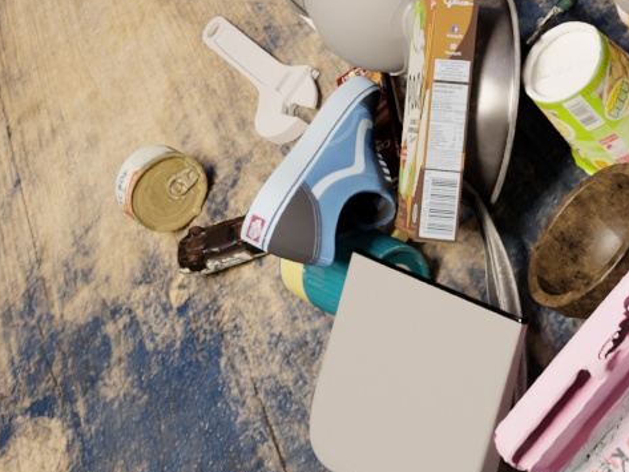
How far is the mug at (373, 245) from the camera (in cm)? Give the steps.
Opposite edges: (290, 291), (412, 245)
True span ≈ 11.0 cm
Apparent span = √((412 - 290)² + (291 - 245)²) = 130 px
Focal length ≈ 1220 px
Depth = focal length × true span / apparent span = 1220 × 11.0 / 130 = 103.2 cm
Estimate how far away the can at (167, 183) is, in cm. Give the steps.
Opposite edges: (114, 189), (208, 188)
True span ≈ 9.7 cm
Apparent span = √((208 - 114)² + (189 - 188)²) = 94 px
Depth = focal length × true span / apparent span = 1220 × 9.7 / 94 = 125.9 cm
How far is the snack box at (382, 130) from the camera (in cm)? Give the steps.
Opposite edges: (339, 76), (398, 178)
True span ≈ 11.0 cm
Apparent span = √((398 - 339)² + (178 - 76)²) = 118 px
Depth = focal length × true span / apparent span = 1220 × 11.0 / 118 = 113.7 cm
